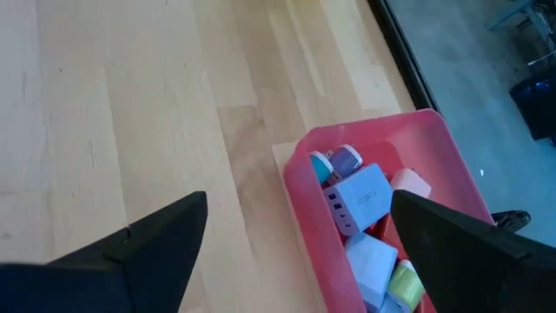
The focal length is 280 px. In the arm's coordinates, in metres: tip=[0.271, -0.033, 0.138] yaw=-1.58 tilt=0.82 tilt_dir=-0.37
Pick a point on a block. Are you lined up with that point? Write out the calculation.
Block: at (360, 196)
Where the gripper would land, going straight down: (225, 242)
Gap right in the picture ≈ 0.105 m
Gap up in the picture ≈ 0.038 m
Picture right, in the arm's axes = (cos(yaw), sin(yaw)) = (cos(-1.58), sin(-1.58)) = (-0.009, -1.000)
Picture up, in the arm's axes = (-sin(yaw), cos(yaw)) = (1.000, -0.009)
Move = gap right × picture right + gap up × picture up = 0.105 × (-0.009, -1.000) + 0.038 × (1.000, -0.009) = (0.037, -0.105) m
Target = tip + move = (0.271, -0.033) + (0.037, -0.105) = (0.308, -0.138) m
Distance to move = √(0.037² + (-0.105)²) = 0.111 m
Lined up (within 0.02 m)? 0.111 ≥ 0.02, so no
